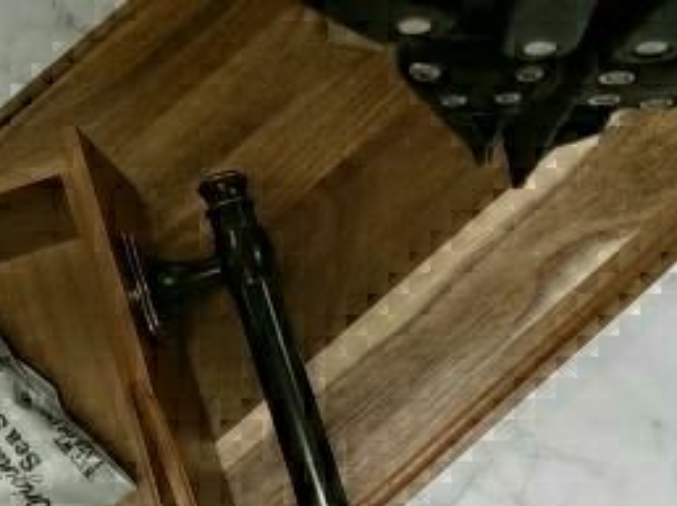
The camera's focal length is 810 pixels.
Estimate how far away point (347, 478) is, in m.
0.424
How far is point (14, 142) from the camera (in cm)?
45.4
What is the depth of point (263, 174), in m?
0.445
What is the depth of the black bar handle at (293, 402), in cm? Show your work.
True size ≈ 2.0 cm
Edges: (271, 409), (314, 397)
Size in pixels = √((314 - 271)² + (409 - 397)²) = 45 px
Depth = focal length × true size / size in pixels = 810 × 2.0 / 45 = 36.0 cm
